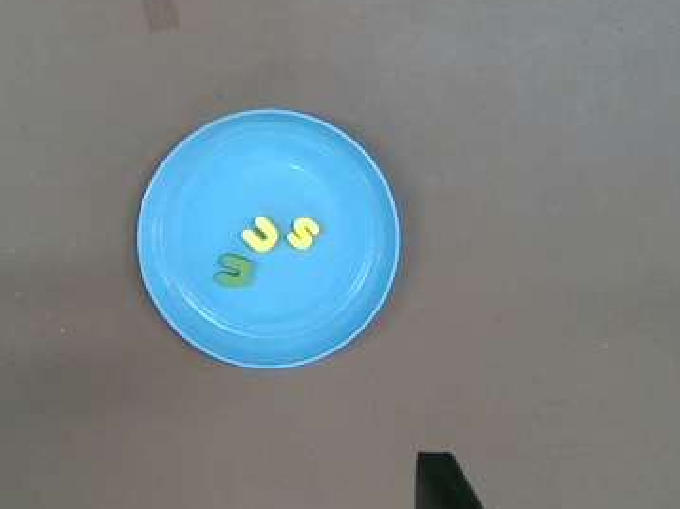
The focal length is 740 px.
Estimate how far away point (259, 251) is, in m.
0.57
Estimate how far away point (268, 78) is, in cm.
56.8
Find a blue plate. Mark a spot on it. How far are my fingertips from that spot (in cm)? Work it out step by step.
Where the fingertips would meet: pixel (202, 472), depth ≈ 16.4 cm
Blue plate: pixel (283, 304), depth ≈ 58.0 cm
Ahead = object depth - fingertip depth = 58.0 - 16.4 = 41.6 cm
Right of the fingertips ≈ 3.8 cm
Down from the fingertips ≈ 2.5 cm
Distance = √(ahead² + right² + down²) = √(41.6² + 3.8² + 2.5²) = 41.8 cm
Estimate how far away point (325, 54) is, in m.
0.56
